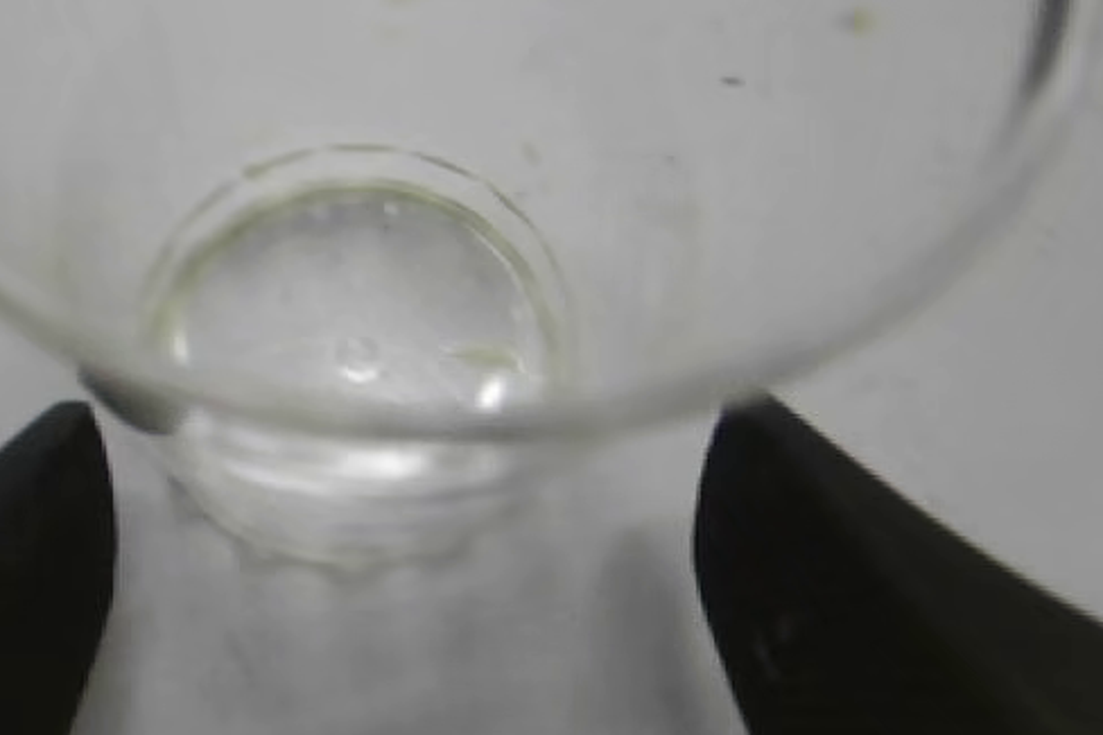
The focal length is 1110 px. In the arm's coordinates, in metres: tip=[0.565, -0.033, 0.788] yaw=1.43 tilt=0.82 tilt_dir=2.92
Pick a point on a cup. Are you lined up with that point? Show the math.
Cup: at (376, 301)
Spot straight below the gripper: (401, 516)
Error right in the image ~ -0.002 m
Error up in the image ~ 0.029 m
Image right, in the arm's axes = (cos(yaw), sin(yaw)) = (cos(1.43), sin(1.43)) = (0.140, 0.990)
Image up, in the arm's axes = (-sin(yaw), cos(yaw)) = (-0.990, 0.140)
Move = error right * image right + error up * image up = -0.002 * (0.140, 0.990) + 0.029 * (-0.990, 0.140) = (-0.029, 0.002) m
Goal = tip + move = (0.565, -0.033) + (-0.029, 0.002) = (0.536, -0.031) m
Distance to move = sqrt((-0.029)**2 + 0.002**2) = 0.029 m
Lined up (within 0.02 m)? 0.029 >= 0.02, so no
